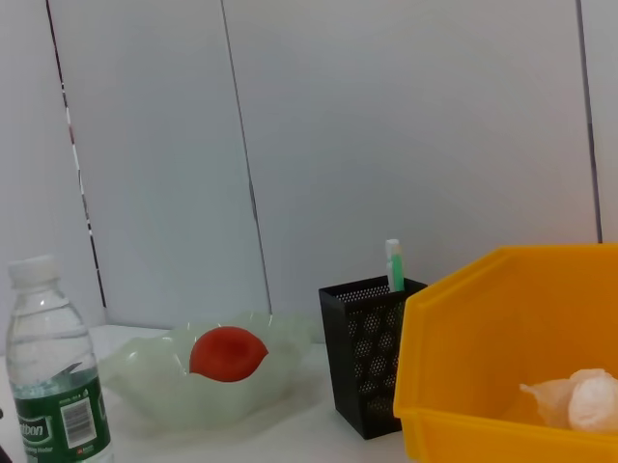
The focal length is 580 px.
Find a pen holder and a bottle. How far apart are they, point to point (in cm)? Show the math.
Pen holder: at (372, 367), depth ≈ 45.3 cm
Bottle: at (54, 386), depth ≈ 41.6 cm
Gap in the image plane ≈ 22.7 cm
Depth gap = 45.3 - 41.6 = 3.7 cm
Total distance = √(gap in the image plane² + depth gap²) = √(22.7² + 3.7²) = 23.0 cm
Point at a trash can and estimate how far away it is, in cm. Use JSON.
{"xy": [483, 386], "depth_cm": 44.0}
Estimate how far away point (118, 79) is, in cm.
87.6
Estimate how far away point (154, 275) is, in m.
0.908
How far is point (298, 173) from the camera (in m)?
0.689
